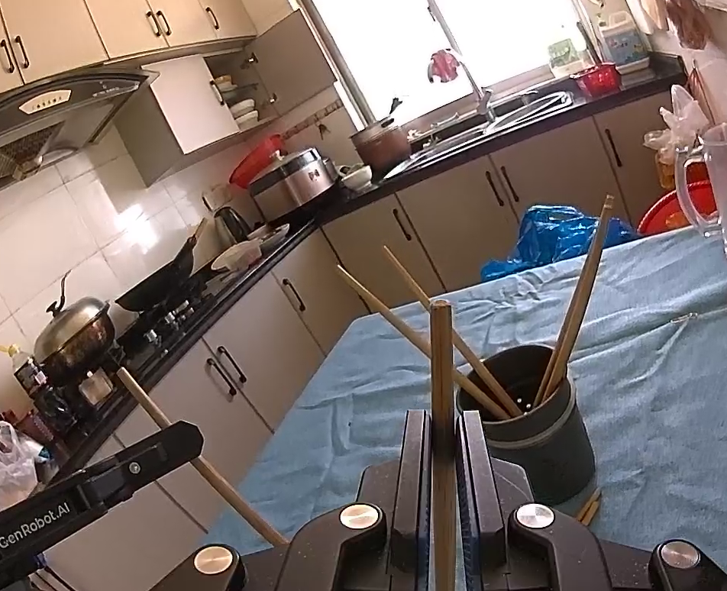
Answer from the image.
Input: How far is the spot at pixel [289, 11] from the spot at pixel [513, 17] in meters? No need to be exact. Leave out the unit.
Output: 1.0
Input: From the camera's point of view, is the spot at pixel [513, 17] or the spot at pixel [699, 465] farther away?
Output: spot at pixel [513, 17]
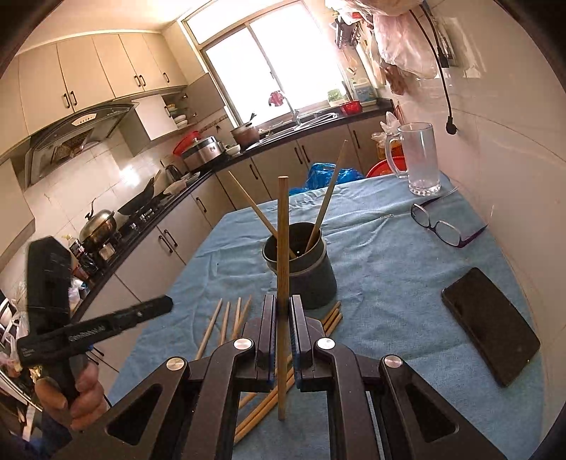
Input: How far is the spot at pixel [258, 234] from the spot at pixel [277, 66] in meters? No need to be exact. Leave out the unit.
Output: 1.9
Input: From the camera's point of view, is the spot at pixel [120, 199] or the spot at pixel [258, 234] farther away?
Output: spot at pixel [120, 199]
